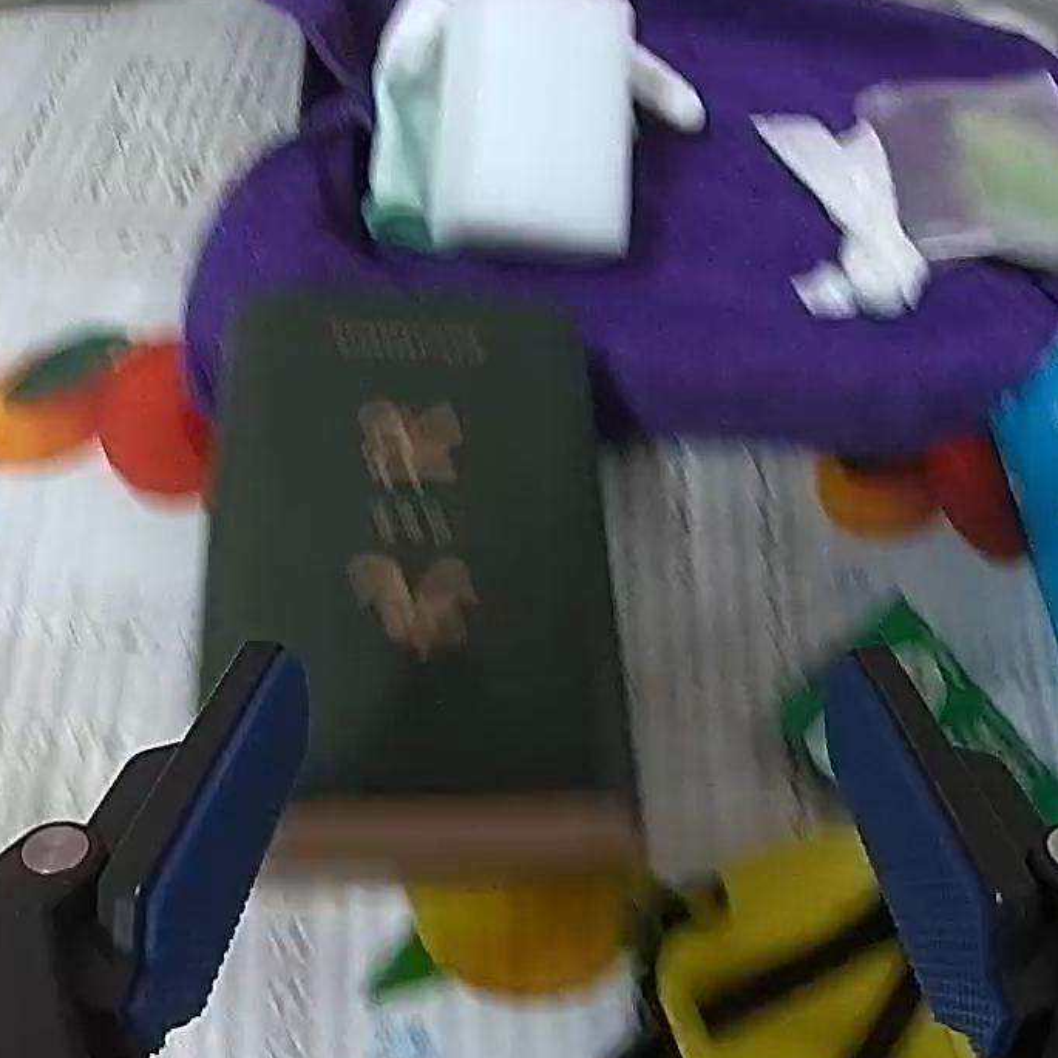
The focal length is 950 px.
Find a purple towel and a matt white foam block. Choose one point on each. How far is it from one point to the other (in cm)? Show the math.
Purple towel: at (698, 328), depth ≈ 25.2 cm
Matt white foam block: at (535, 105), depth ≈ 25.4 cm
Gap across the image ≈ 7.7 cm
Depth gap = 25.4 - 25.2 = 0.2 cm
Straight-line distance = √(gap across the image² + depth gap²) = √(7.7² + 0.2²) = 7.7 cm
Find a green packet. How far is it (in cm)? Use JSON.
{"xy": [895, 613], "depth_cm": 24.4}
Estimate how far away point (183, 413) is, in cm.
24.2
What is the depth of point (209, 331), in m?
0.216
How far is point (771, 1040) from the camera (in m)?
0.168
